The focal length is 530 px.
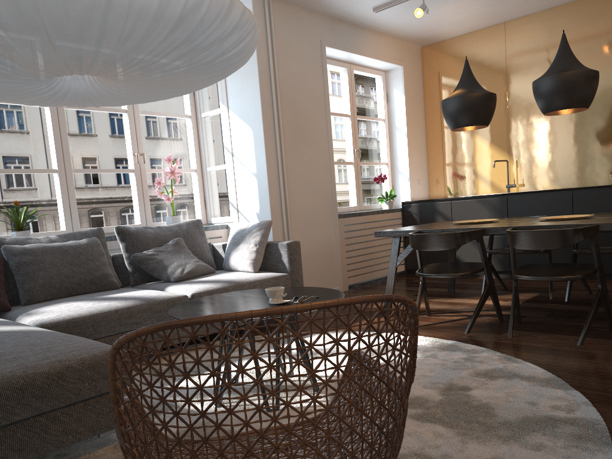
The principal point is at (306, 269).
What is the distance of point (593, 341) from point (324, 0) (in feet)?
12.3

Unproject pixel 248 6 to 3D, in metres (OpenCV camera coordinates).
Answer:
(-0.50, -2.30, 4.62)

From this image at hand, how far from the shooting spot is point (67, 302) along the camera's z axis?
3.27 meters

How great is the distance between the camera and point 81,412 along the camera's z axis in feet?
6.47

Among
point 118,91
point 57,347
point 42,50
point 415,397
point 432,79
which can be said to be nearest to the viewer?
point 42,50

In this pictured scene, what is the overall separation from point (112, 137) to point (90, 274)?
51.2 m

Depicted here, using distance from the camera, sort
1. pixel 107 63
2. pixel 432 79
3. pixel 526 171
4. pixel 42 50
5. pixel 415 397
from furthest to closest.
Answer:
pixel 432 79 → pixel 526 171 → pixel 415 397 → pixel 107 63 → pixel 42 50

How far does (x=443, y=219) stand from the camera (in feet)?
19.6

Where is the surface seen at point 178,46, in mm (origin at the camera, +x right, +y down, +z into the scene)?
(-442, -771, 1833)

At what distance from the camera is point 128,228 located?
4.16 m

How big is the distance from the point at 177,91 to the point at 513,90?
4.81 metres

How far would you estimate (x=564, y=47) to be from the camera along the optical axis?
3543 millimetres

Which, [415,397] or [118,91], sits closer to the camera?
[118,91]

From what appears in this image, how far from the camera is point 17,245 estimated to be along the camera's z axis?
11.4 feet

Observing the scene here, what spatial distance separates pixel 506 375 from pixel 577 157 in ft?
12.9

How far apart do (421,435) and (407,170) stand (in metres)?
4.90

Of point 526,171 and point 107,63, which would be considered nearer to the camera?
point 107,63

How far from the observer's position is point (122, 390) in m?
1.05

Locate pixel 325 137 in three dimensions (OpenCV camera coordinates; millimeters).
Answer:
(196, -1330, 5321)

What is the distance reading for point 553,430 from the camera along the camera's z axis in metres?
1.96

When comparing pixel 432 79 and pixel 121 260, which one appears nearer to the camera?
pixel 121 260

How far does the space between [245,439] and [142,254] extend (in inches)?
105

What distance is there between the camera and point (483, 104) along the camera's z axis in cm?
389
